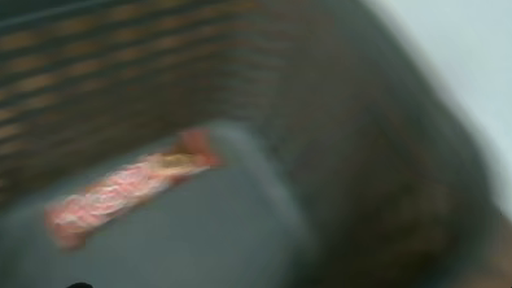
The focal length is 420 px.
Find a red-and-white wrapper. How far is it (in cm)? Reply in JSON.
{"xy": [141, 179], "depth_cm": 45.5}
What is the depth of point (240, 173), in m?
0.50
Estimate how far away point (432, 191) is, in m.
0.32
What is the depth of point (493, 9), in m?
0.52
